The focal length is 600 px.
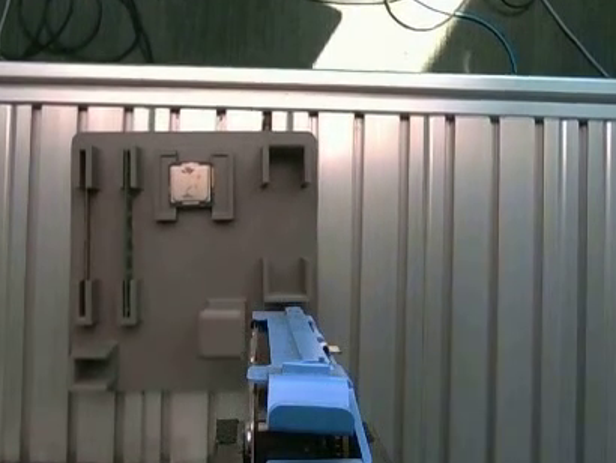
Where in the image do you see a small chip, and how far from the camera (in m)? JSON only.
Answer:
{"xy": [193, 185], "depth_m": 0.486}

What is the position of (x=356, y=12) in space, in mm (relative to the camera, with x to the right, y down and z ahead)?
(113, -510, 1381)

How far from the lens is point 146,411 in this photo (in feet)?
1.642

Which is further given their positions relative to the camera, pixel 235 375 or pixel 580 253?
pixel 580 253

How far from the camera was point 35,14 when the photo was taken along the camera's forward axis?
1309 millimetres

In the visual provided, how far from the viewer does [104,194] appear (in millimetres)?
490

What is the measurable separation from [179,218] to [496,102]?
0.294 metres

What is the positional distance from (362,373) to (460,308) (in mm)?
102

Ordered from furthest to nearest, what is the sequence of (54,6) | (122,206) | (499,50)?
1. (499,50)
2. (54,6)
3. (122,206)

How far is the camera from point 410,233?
52.4 centimetres

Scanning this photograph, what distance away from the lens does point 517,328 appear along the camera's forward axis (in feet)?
1.746

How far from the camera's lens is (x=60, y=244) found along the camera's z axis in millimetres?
495

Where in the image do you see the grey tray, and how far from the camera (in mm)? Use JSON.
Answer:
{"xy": [146, 299], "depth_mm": 493}

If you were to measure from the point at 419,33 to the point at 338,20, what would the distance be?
19.3 centimetres

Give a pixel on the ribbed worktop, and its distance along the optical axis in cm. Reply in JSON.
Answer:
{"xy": [535, 299], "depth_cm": 53.4}

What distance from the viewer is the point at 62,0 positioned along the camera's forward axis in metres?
1.314

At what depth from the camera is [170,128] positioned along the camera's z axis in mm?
507

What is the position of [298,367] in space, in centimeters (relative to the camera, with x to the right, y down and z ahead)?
(-0.2, 3.0, 13.3)

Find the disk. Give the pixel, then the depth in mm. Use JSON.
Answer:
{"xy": [302, 405], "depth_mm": 119}

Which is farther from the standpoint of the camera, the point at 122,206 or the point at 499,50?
the point at 499,50

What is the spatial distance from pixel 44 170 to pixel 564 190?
454mm
